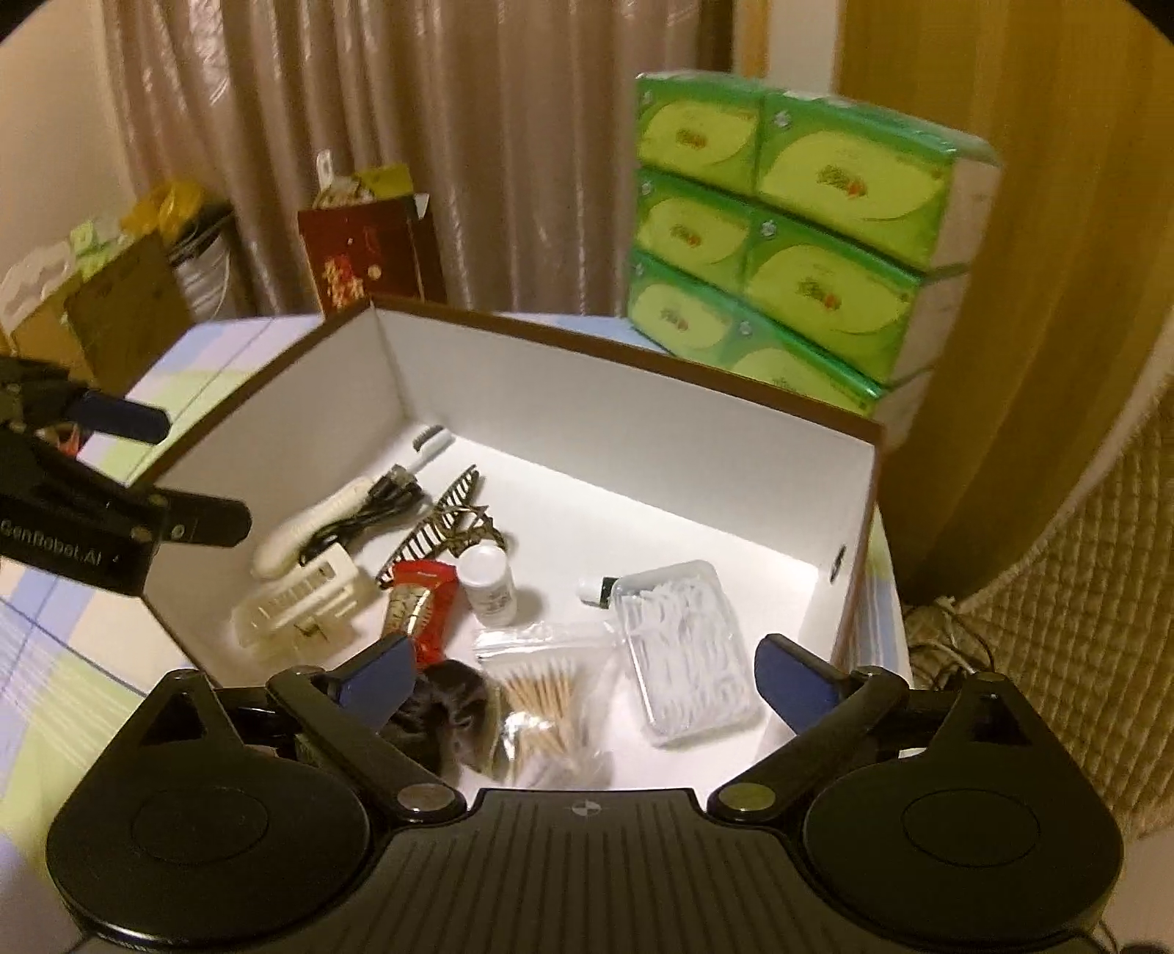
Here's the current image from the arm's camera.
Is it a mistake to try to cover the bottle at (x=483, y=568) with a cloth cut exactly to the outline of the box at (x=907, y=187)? no
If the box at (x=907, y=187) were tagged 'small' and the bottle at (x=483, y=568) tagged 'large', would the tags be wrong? yes
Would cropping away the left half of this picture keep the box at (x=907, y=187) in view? yes
